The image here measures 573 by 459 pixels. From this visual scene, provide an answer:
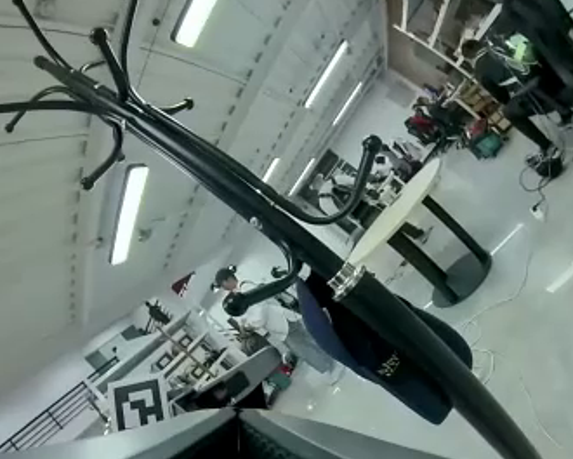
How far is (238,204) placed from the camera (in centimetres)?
31.6

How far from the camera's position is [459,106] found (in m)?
4.336

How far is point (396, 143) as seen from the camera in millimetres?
5323

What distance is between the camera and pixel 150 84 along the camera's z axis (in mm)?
2019

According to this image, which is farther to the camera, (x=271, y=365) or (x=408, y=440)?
(x=408, y=440)

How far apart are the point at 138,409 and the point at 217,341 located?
13.048 ft

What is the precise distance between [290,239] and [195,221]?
402.8 centimetres

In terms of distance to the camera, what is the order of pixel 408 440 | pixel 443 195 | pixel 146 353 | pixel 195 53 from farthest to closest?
pixel 443 195, pixel 146 353, pixel 195 53, pixel 408 440

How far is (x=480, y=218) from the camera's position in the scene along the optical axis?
2317 millimetres

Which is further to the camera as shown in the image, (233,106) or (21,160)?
(233,106)

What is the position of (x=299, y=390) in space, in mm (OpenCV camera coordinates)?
(221, 1992, 2915)

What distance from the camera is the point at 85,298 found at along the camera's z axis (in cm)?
251.7

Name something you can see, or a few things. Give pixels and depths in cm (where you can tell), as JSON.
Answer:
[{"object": "slanting pole", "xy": [210, 179], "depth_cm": 32.2}, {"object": "cap", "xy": [396, 355]}]

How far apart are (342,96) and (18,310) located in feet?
22.597

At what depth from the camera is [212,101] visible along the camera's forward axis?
292.9 centimetres

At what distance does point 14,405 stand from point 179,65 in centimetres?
864.2

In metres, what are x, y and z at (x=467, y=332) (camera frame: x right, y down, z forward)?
(1.104, 0.557, 1.368)

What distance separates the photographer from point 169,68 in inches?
82.14
